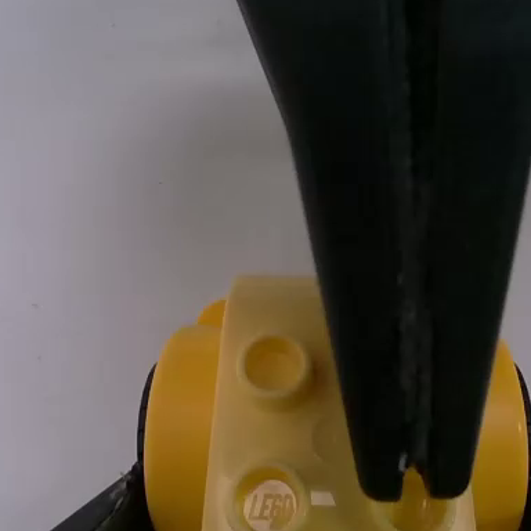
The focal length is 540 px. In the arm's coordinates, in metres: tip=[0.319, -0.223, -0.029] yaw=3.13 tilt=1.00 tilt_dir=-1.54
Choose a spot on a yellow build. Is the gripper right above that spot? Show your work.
Yellow build: pixel (266, 522)
Going straight down, the gripper lands at: (328, 495)
Gap right in the image ≈ -0.005 m
Gap up in the image ≈ -0.009 m
Image right, in the arm's axes = (cos(yaw), sin(yaw)) = (cos(3.13), sin(3.13)) = (-1.000, 0.012)
Image up, in the arm's axes = (-sin(yaw), cos(yaw)) = (-0.012, -1.000)
Move = gap right * image right + gap up * image up = -0.005 * (-1.000, 0.012) + (-0.009) * (-0.012, -1.000) = (0.005, 0.009) m
Target = tip + move = (0.319, -0.223) + (0.005, 0.009) = (0.324, -0.214) m
Length of the move = sqrt(0.005^2 + 0.009^2) = 0.010 m
Lined up (within 0.02 m)? 0.010 < 0.02, so yes
